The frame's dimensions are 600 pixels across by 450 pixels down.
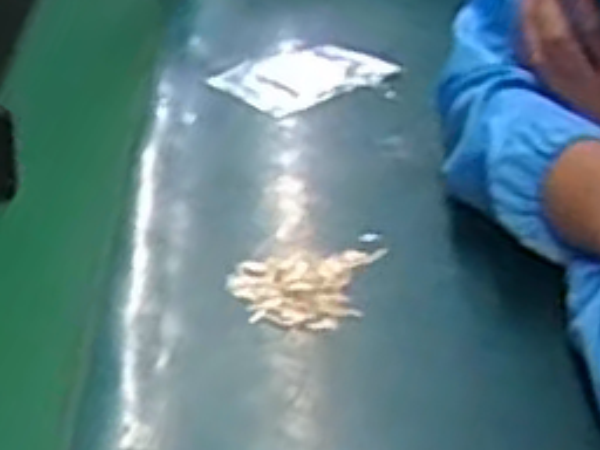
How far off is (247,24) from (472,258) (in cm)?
61.3

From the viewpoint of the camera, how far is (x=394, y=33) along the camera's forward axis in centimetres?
133.2

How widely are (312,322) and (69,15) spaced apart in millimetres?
779

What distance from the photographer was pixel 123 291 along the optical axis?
0.867 m

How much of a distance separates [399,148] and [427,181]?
78mm

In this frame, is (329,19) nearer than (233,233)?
No

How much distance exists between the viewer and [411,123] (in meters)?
1.115

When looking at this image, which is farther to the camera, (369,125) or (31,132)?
(31,132)

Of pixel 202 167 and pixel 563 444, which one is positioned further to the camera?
pixel 202 167

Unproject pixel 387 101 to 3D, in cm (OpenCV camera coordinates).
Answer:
(7.4, -10.3, 114.5)

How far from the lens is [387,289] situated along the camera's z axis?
2.931ft

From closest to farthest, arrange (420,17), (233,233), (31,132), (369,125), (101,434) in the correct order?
(101,434) < (233,233) < (369,125) < (420,17) < (31,132)

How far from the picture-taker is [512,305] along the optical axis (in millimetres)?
900

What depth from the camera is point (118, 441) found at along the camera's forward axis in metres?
0.720

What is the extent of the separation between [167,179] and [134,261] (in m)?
0.135

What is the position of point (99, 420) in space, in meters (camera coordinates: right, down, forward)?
(-0.109, 0.107, 0.737)

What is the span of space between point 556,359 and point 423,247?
0.460ft

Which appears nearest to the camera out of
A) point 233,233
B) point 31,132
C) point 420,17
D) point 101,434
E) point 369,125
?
point 101,434

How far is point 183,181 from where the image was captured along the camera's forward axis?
1.021m

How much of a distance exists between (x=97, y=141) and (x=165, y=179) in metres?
0.611

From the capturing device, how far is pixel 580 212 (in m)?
0.829

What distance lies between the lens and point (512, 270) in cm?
92.9

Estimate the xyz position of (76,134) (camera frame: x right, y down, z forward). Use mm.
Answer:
(-264, -107, 1604)
